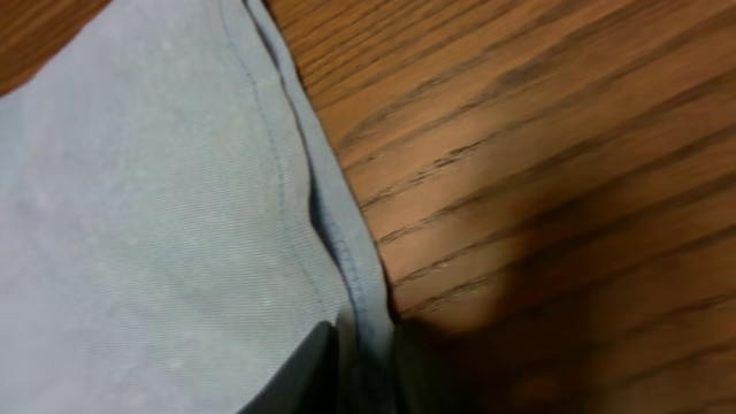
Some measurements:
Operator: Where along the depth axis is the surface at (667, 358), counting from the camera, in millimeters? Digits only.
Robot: 80
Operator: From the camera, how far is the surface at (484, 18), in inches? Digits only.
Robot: 3.7
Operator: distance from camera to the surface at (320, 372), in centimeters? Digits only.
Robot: 7.0
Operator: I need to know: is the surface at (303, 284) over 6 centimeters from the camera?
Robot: yes
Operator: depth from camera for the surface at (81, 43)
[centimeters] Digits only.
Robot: 13.8
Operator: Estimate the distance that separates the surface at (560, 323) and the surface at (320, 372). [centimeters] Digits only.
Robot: 5.7
